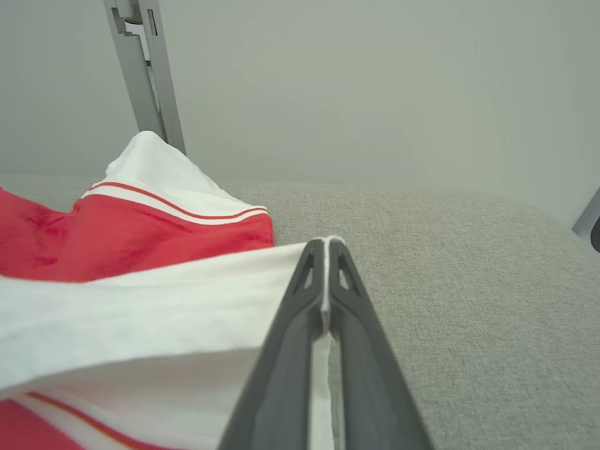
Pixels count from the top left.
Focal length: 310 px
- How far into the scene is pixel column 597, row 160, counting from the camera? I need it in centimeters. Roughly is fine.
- 63 centimeters
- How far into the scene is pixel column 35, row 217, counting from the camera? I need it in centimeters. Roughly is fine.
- 22 centimeters
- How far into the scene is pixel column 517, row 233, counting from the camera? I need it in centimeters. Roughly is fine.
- 28 centimeters
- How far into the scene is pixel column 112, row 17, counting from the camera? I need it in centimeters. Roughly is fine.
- 47 centimeters
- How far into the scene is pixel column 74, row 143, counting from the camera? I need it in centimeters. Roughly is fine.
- 59 centimeters
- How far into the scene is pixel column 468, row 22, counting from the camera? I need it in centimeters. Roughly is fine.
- 48 centimeters
